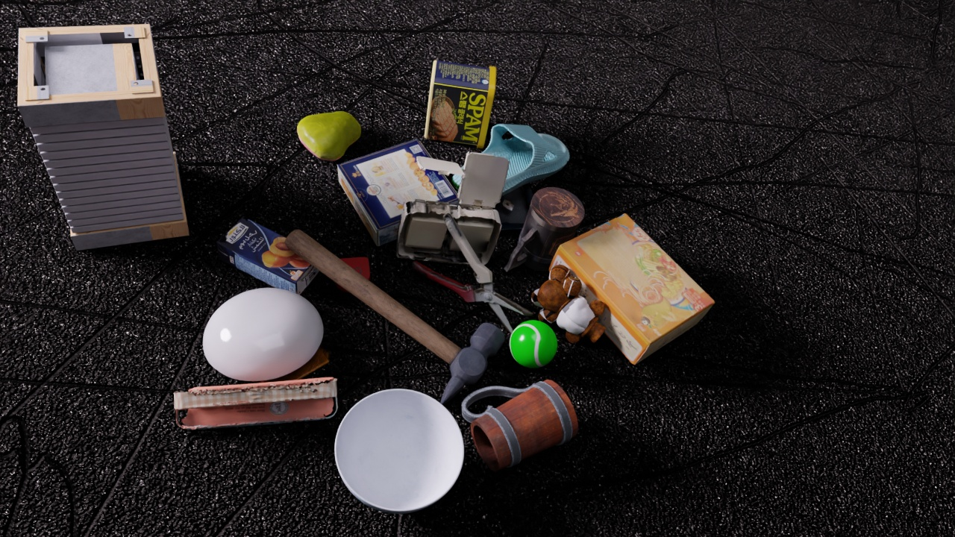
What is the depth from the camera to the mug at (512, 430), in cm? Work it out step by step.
Opposite edges: (472, 441), (571, 402)
Actual size parallel to the image plane ≈ 13.3 cm
Size in pixels = √((571 - 472)² + (441 - 402)²) = 106 px
Focal length ≈ 680 px
Distance = focal length · actual size / size in pixels = 680 · 13.3 / 106 = 85.3 cm
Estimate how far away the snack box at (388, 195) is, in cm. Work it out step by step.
Opposite edges: (363, 224), (444, 176)
Actual size parallel to the image plane ≈ 14.7 cm
Size in pixels = √((444 - 363)² + (224 - 176)²) = 94 px
Distance = focal length · actual size / size in pixels = 680 · 14.7 / 94 = 106.3 cm
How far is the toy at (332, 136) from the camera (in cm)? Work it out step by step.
Opposite edges: (296, 132), (361, 132)
Actual size parallel to the image plane ≈ 10.6 cm
Size in pixels = 361 - 296 = 65 px
Distance = focal length · actual size / size in pixels = 680 · 10.6 / 65 = 110.9 cm
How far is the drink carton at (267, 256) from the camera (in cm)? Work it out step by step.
Opposite edges: (225, 234), (312, 280)
Actual size parallel to the image plane ≈ 13.6 cm
Size in pixels = √((312 - 225)² + (280 - 234)²) = 98 px
Distance = focal length · actual size / size in pixels = 680 · 13.6 / 98 = 94.4 cm
